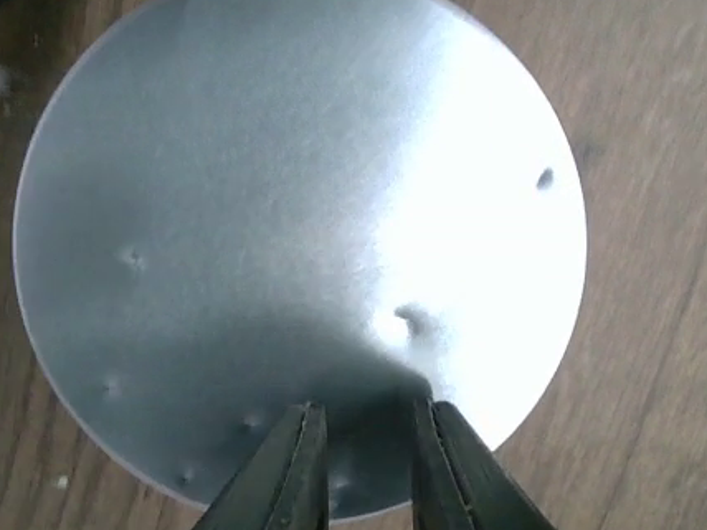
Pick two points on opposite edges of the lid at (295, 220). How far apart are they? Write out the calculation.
True size ≈ 8.4 cm
Edges: (13, 274), (575, 168)
Size in the image = √((575 − 13)² + (274 − 168)²) = 572 px
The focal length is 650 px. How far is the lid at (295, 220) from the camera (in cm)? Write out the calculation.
Depth = focal length × true size / size in the image = 650 × 8.4 / 572 = 9.5 cm
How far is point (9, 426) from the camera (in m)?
0.202
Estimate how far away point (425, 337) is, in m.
0.097
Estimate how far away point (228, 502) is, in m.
0.065
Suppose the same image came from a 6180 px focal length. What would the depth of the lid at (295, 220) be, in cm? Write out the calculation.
Depth = focal length × true size / size in the image = 6180 × 8.4 / 572 = 90.8 cm
